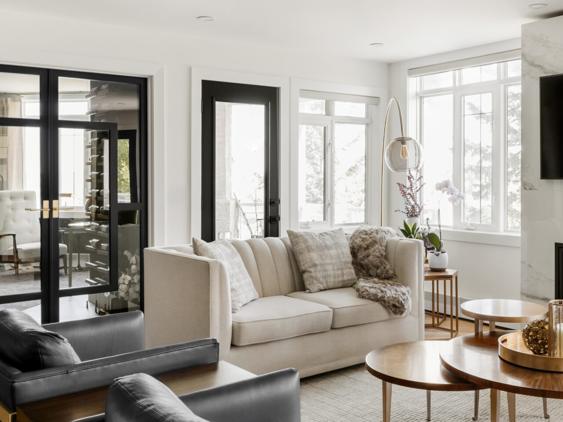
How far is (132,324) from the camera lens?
2.90m

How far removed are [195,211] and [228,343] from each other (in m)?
1.86

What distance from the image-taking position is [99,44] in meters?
4.96

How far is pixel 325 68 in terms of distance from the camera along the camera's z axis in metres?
6.14

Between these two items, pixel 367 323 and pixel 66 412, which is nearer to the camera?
pixel 66 412

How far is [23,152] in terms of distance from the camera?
15.7 ft

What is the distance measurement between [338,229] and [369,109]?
1882 millimetres

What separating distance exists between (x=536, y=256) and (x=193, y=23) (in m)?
3.07

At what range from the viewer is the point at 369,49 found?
586cm

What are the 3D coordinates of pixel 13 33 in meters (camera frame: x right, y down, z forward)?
(-1.85, -1.24, 4.64)

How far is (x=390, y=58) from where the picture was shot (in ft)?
20.6

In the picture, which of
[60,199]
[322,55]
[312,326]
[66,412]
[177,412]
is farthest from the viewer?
[322,55]

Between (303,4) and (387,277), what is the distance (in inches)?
77.5

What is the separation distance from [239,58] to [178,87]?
25.2 inches

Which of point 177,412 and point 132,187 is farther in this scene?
point 132,187

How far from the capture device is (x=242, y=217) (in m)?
5.76

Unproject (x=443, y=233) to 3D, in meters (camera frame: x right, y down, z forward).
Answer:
(1.54, 0.21, 6.00)

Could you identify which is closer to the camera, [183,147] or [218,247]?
[218,247]

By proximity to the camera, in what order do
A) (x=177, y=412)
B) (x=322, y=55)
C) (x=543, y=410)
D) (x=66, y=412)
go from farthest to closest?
1. (x=322, y=55)
2. (x=543, y=410)
3. (x=66, y=412)
4. (x=177, y=412)

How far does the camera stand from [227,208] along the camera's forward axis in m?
5.68

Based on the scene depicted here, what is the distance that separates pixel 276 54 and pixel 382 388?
3283 mm

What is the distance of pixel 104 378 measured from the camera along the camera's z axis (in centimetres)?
220

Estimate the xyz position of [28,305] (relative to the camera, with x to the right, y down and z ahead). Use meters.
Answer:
(-1.83, 0.69, 4.85)
